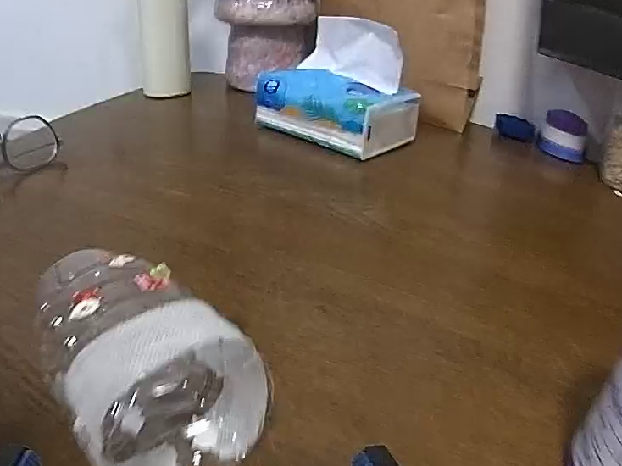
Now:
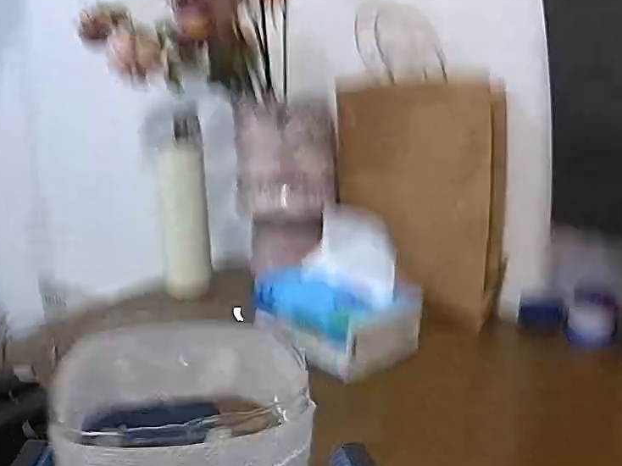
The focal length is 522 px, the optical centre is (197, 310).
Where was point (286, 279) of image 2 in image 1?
[290, 74]
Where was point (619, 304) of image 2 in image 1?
[589, 131]
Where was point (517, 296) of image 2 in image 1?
[492, 112]
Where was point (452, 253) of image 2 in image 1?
[437, 66]
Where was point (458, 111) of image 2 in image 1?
out of view
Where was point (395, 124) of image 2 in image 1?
out of view
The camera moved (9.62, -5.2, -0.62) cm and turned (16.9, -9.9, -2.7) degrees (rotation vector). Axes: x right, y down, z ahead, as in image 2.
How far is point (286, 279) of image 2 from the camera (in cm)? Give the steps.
Same point in image 1: (290, 74)
Lens distortion: too large to triangulate
Depth by eye ≈ 49.9 cm
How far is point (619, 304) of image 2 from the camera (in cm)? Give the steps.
Same point in image 1: (589, 131)
Lens distortion: too large to triangulate
Depth by eye ≈ 42.0 cm
